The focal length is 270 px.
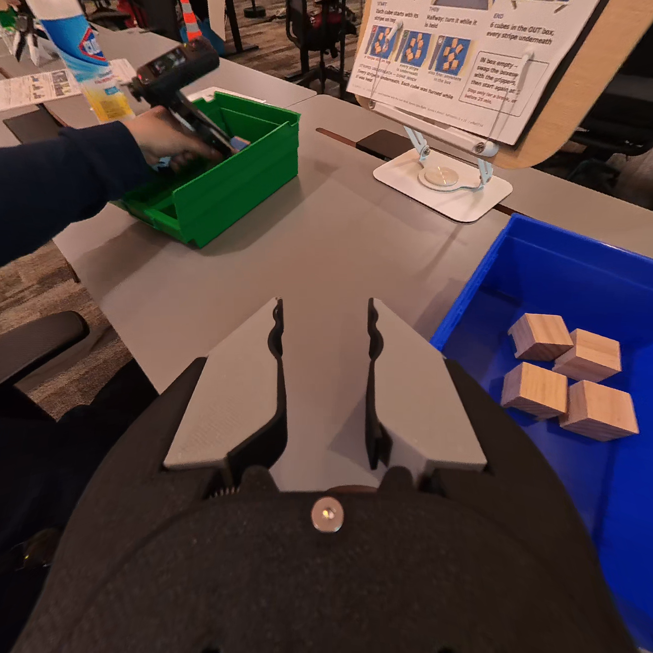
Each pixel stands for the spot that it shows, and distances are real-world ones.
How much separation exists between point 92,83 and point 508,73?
2.720 ft

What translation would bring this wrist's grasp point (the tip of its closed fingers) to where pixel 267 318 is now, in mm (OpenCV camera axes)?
(-24, 11, -39)

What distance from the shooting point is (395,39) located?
385 millimetres

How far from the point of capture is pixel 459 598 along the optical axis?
4.1 centimetres

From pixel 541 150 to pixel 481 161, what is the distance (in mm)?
117

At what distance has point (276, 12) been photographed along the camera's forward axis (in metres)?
4.614

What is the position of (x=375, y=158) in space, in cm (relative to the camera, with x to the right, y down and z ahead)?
(10.6, -36.0, 58.7)

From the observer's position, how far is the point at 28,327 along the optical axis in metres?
0.443

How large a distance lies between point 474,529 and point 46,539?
38.0 cm

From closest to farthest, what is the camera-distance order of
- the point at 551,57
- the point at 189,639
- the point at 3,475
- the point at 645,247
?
the point at 189,639
the point at 3,475
the point at 551,57
the point at 645,247

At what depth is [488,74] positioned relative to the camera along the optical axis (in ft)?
1.072

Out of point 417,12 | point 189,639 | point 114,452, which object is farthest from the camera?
point 417,12

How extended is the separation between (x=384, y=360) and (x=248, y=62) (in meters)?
4.763

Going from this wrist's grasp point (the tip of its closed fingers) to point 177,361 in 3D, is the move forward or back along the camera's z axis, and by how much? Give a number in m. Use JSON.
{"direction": "forward", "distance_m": 0.181}

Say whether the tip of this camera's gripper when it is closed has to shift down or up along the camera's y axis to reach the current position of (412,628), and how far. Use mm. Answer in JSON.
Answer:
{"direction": "down", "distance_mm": 56}

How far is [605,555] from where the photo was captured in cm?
22.3

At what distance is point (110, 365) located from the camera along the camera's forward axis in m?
1.169

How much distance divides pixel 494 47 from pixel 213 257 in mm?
442

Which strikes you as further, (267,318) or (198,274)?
(198,274)

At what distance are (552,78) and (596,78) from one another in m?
0.038

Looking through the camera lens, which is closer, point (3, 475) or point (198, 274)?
point (3, 475)

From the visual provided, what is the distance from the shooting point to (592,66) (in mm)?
272

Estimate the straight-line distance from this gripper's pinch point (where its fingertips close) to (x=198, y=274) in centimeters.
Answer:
32.8

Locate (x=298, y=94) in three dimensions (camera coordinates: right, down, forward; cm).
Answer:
(-8.1, -67.0, 79.1)

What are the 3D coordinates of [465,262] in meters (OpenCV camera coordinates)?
(0.209, -0.097, 0.413)

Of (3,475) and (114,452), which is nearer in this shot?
(114,452)

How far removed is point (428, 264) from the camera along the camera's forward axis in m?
0.413
